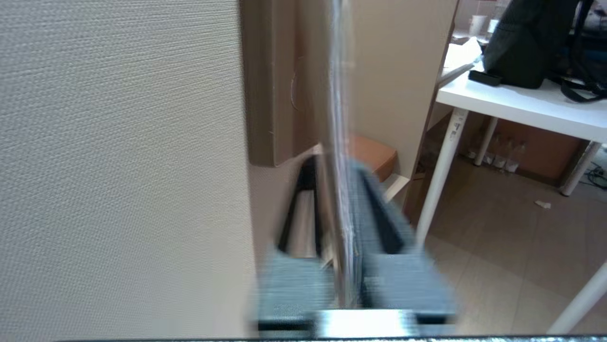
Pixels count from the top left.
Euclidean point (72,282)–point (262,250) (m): 0.149
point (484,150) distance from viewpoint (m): 1.728
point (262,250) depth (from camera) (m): 0.275
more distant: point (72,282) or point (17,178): point (72,282)
